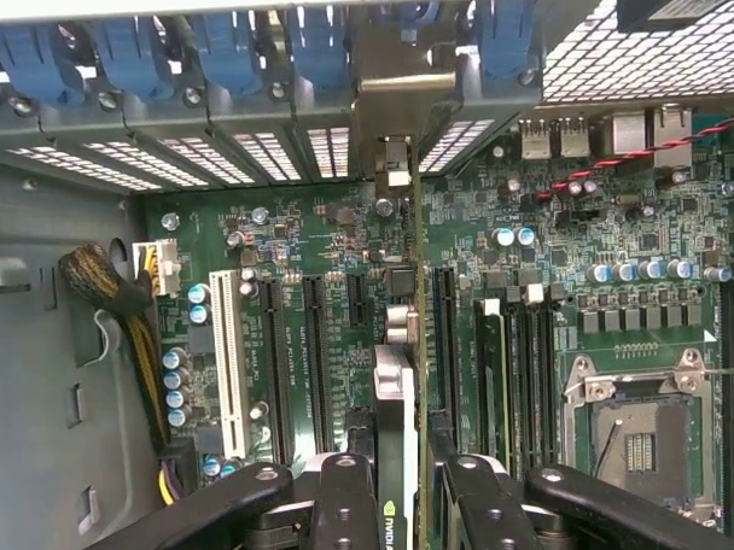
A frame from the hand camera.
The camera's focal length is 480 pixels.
Question: For this image, is the bare processor socket located at column 640, row 440 less than 100 millimetres away from the camera? (Y/N)
Answer: N.

Question: If I drew a straight line from the bare processor socket located at column 640, row 440 to the green motherboard located at column 296, row 229, how long would it be, in mm?
Answer: 200

Question: At what distance from the camera does the spot at pixel column 350, row 385 appear, in mm?
Answer: 229

Question: Please tell me the depth of the green motherboard located at column 296, row 229 as seen from the camera. (Unit: mm)
Answer: 225

Question: How far into the scene is the spot at pixel column 215, row 432, counting from the camera, in mm?
Answer: 224

